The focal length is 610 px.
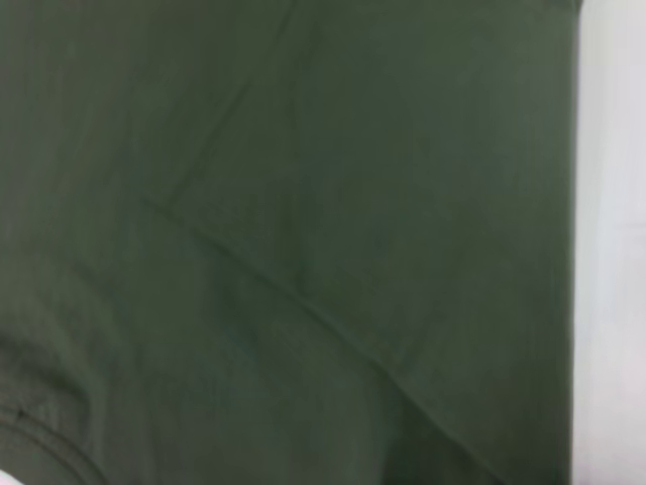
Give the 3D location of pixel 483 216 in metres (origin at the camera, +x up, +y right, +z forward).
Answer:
(0.009, 0.052, 0.204)

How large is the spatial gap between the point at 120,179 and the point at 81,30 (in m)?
0.09

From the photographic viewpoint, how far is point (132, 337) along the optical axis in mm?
258

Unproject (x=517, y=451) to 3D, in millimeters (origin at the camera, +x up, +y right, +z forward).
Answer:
(-63, 58, 190)

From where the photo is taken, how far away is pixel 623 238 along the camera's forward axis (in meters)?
0.19

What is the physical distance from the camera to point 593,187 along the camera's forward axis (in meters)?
0.20

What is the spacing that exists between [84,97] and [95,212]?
60 millimetres

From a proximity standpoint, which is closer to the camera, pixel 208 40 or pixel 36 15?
pixel 208 40

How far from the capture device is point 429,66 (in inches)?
8.72

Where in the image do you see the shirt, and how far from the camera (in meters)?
[304,232], 0.231 meters

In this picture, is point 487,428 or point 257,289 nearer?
point 487,428

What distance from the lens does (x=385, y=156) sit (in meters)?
0.22

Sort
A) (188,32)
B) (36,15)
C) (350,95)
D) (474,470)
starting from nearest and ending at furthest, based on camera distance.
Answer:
(474,470), (350,95), (188,32), (36,15)

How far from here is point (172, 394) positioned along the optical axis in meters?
0.24

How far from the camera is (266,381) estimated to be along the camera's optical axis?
0.750ft

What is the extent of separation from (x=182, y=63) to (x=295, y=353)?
139 millimetres

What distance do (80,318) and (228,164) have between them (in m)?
0.10

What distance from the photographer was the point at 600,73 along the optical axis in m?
0.20
